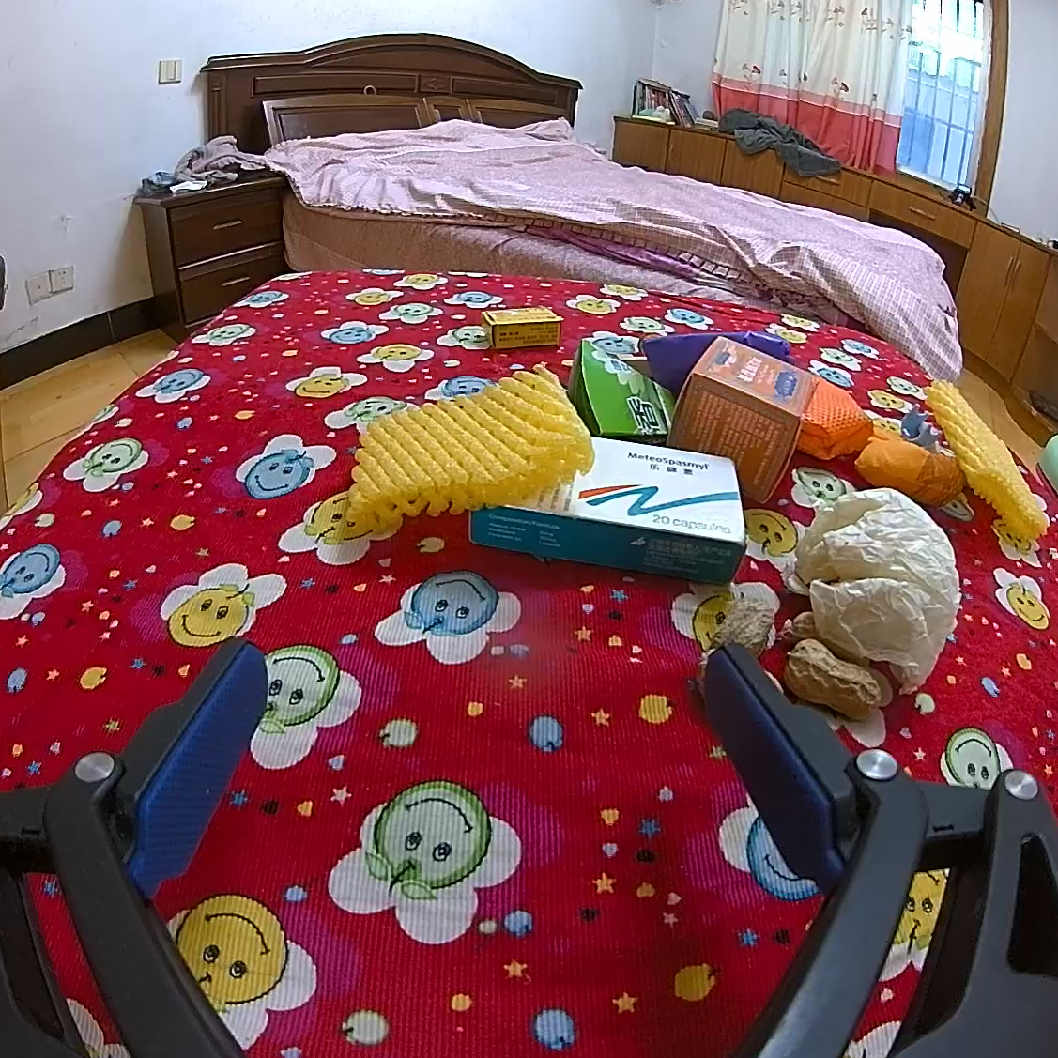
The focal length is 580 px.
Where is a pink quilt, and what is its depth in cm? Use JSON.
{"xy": [590, 213], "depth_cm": 107.8}
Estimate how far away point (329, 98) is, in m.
1.798
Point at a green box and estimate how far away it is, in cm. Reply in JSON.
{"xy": [619, 401], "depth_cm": 23.5}
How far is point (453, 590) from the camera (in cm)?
17.5
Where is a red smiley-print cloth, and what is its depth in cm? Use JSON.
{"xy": [457, 767], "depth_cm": 12.6}
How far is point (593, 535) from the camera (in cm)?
17.8
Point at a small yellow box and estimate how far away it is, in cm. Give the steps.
Location: (520, 328)
Opposite edges: (486, 331), (560, 326)
Span in pixels = sqrt((560 - 486)^2 + (331 - 326)^2) = 74 px
True span: about 4.4 cm
Depth = focal length * true span / span in pixels = 580 * 4.4 / 74 = 34.5 cm
